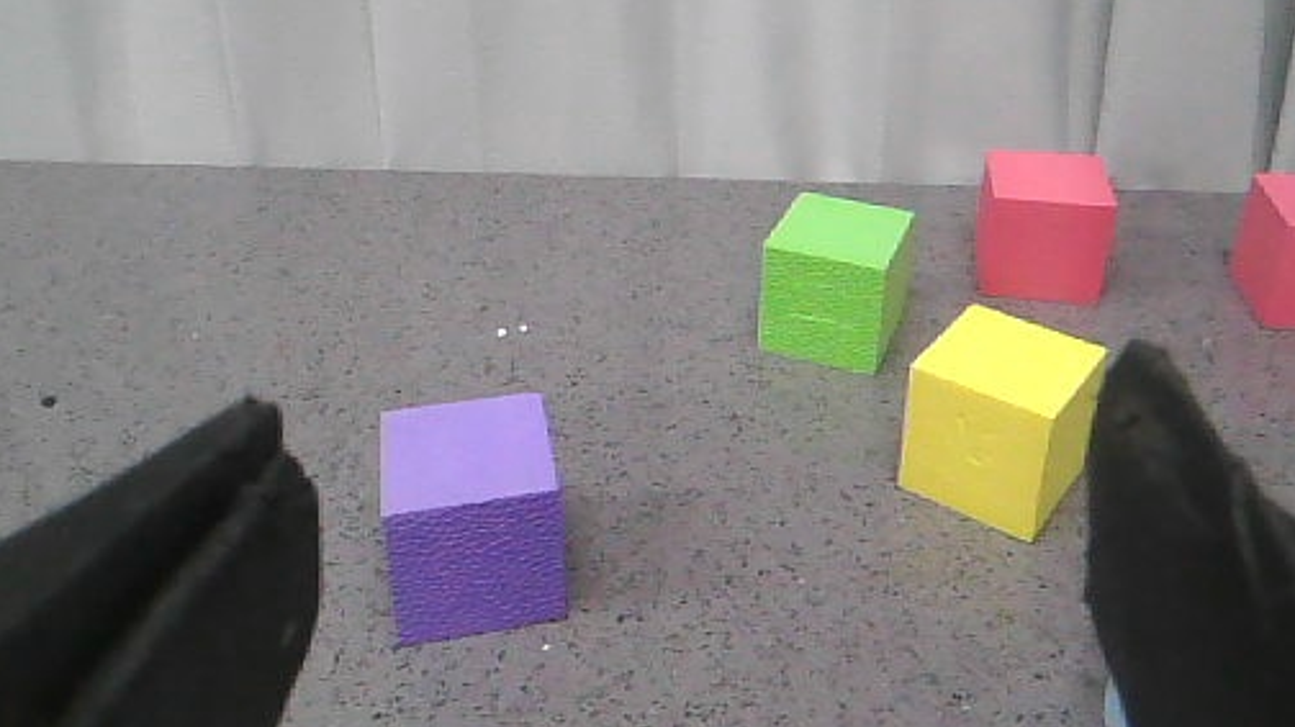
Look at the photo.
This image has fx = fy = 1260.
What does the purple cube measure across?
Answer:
Around 5.9 centimeters.
